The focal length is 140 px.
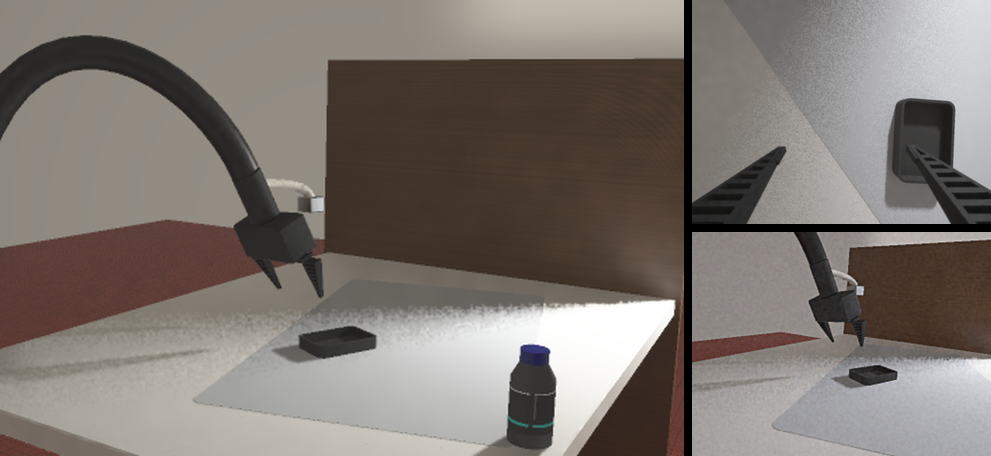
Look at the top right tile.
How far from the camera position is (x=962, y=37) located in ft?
0.62

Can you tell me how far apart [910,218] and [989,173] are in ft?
0.39

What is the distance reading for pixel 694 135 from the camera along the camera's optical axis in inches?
6.49

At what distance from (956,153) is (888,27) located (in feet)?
0.61

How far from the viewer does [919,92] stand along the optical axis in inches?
7.17

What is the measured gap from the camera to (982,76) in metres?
0.19

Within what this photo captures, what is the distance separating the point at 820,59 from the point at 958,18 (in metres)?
0.19

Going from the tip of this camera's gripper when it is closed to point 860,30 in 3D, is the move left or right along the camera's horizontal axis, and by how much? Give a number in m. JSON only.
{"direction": "right", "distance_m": 0.021}

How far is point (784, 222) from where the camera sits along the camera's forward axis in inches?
6.62

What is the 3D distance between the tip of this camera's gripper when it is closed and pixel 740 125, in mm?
135

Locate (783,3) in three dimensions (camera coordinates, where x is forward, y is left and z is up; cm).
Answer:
(17.5, 7.2, 13.5)

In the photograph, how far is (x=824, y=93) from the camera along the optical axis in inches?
6.88

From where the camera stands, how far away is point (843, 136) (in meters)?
0.17

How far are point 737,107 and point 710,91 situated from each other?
36 millimetres

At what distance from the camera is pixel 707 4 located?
170 mm

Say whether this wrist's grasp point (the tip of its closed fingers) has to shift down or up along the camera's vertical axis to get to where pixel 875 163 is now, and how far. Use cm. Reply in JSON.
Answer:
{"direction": "down", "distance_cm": 3.4}

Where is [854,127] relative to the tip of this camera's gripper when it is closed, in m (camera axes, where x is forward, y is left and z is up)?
(0.060, -0.013, 0.010)

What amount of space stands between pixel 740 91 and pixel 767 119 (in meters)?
0.05

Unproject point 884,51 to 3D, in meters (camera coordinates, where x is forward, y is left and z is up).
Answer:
(0.181, -0.055, 0.078)

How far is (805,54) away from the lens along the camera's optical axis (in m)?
0.17

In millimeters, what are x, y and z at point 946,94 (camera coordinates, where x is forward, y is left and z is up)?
(184, -138, 22)

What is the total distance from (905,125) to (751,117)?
0.19 metres
